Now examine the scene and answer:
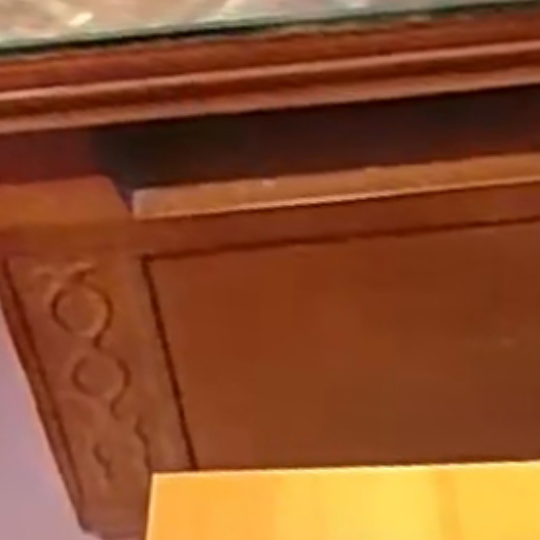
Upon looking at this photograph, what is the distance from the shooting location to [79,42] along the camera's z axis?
0.630m

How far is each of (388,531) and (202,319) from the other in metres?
0.365

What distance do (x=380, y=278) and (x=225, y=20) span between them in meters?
0.235

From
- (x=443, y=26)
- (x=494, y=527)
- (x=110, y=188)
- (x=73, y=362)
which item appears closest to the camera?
(x=494, y=527)

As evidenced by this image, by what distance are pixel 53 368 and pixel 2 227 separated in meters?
0.118

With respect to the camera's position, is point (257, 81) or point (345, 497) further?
point (257, 81)

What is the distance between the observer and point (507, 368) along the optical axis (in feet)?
2.833

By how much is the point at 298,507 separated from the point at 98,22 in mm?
274

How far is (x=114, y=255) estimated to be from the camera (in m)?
0.775

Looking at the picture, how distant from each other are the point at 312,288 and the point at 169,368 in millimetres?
109

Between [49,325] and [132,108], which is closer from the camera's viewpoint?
[132,108]

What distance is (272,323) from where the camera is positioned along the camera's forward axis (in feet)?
2.719

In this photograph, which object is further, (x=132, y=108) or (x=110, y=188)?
(x=110, y=188)

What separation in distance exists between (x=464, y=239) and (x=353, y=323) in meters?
0.096

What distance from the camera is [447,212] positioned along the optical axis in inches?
29.99

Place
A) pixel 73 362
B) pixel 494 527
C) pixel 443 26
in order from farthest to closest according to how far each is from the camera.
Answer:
pixel 73 362, pixel 443 26, pixel 494 527

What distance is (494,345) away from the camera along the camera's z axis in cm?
85.1

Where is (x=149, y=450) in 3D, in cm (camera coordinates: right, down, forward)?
(-7.9, 11.8, 89.6)

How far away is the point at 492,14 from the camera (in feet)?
2.054

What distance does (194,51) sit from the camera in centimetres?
63.4

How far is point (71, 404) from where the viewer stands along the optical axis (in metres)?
0.863

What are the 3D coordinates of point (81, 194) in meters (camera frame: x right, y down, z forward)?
(-0.105, -0.042, 0.752)

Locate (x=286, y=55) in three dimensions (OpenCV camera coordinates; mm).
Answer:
(8, -102, 640)
